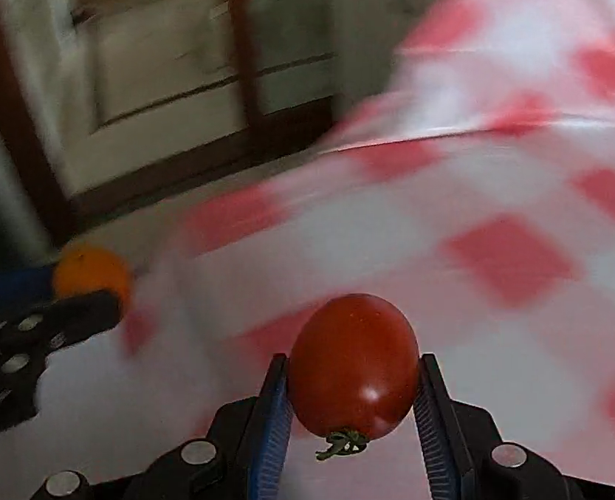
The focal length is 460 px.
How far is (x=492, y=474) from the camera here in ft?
0.227

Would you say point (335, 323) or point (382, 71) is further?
point (382, 71)

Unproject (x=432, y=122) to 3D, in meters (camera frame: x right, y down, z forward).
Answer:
(0.081, -0.085, 0.284)

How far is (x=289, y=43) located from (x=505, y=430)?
1.493 meters

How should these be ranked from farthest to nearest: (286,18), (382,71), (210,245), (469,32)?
(286,18) > (382,71) > (469,32) > (210,245)

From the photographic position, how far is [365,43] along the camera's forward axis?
45.09 inches

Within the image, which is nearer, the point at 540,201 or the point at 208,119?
the point at 540,201

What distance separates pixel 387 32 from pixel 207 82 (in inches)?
51.55

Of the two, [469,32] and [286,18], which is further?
[286,18]

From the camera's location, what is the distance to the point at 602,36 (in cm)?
27.0

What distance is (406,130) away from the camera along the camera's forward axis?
0.288 meters

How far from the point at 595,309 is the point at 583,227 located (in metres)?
0.063

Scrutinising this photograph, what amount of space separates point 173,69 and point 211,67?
0.249m

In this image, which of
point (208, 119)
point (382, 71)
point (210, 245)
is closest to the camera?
point (210, 245)

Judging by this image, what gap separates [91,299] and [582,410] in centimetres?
20.5

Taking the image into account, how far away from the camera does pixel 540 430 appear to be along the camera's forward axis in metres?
0.154

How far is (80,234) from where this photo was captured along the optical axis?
4.472 ft

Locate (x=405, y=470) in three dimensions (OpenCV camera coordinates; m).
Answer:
(0.035, 0.082, 0.151)

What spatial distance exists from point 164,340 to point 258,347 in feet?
0.211

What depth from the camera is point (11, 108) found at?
3.527 feet

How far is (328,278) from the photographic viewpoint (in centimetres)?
22.1

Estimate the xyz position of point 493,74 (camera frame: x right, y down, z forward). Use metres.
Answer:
(0.128, -0.124, 0.282)

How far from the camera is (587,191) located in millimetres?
255
